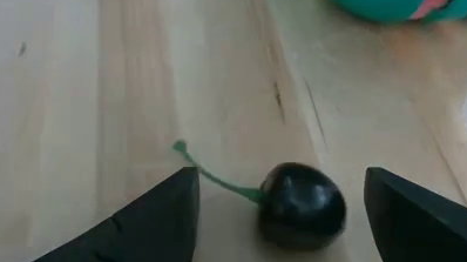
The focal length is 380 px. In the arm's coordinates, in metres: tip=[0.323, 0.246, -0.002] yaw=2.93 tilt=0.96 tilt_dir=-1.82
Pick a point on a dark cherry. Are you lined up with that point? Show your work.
Dark cherry: pixel (300, 206)
Where the gripper would land if lowered vertically: (294, 184)
Offset right in the image: about 0.001 m
Offset up in the image: about -0.009 m
Image right, in the arm's axes = (cos(yaw), sin(yaw)) = (cos(2.93), sin(2.93)) = (-0.978, 0.210)
Image up, in the arm's axes = (-sin(yaw), cos(yaw)) = (-0.210, -0.978)
Move = offset right * image right + offset up * image up = 0.001 * (-0.978, 0.210) + (-0.009) * (-0.210, -0.978) = (0.001, 0.009) m
New position = tip + move = (0.323, 0.246) + (0.001, 0.009) = (0.324, 0.255) m
Length of the move = sqrt(0.001^2 + 0.009^2) = 0.009 m
Lined up (within 0.02 m)? 0.009 < 0.02, so yes
